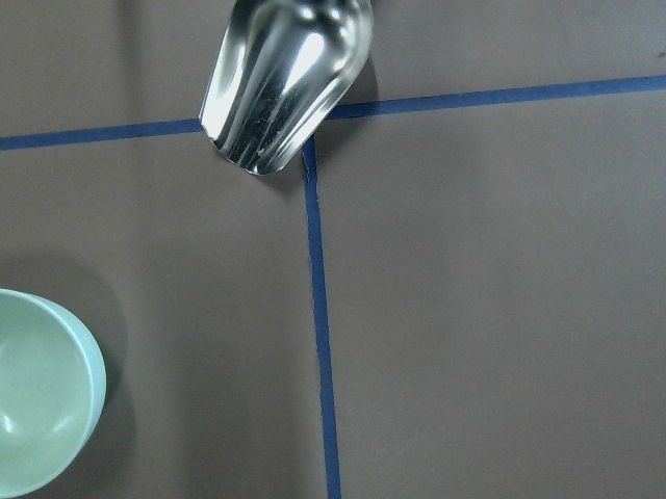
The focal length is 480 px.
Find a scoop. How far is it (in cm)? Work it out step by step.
Position in the image: (292, 56)
Edge pixels: (218, 57), (340, 96)
Apparent size = sqrt((340 - 218)^2 + (96 - 57)^2) = 128 px
Actual size: about 8.9 cm
Depth = focal length * actual size / apparent size = 480 * 8.9 / 128 = 33.4 cm
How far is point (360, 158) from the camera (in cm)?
35.4
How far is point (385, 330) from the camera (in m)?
0.35
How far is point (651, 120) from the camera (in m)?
0.34
